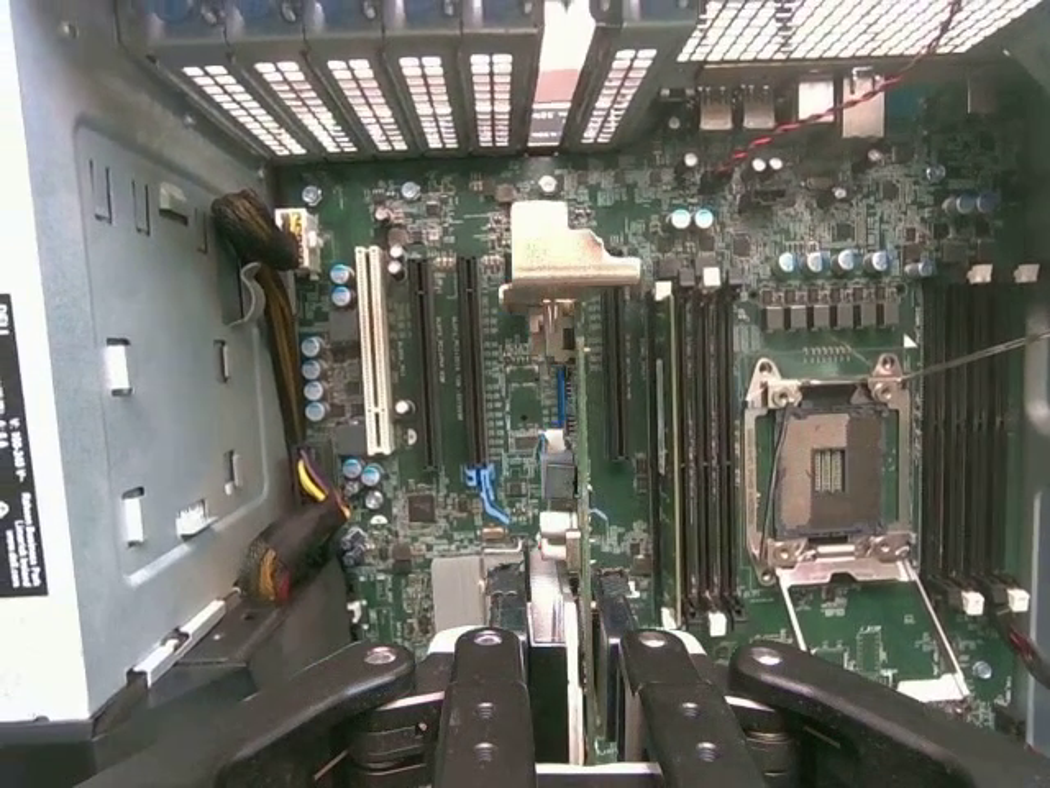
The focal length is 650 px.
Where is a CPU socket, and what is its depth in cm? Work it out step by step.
Position in the image: (829, 475)
Edges: (825, 379), (830, 576)
Apparent size = sqrt((830 - 825)^2 + (576 - 379)^2) = 197 px
True size: about 8.6 cm
Distance from the camera = focal length * true size / apparent size = 650 * 8.6 / 197 = 28.4 cm
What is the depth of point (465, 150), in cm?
26.6
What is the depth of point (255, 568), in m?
0.216
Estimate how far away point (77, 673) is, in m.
0.139
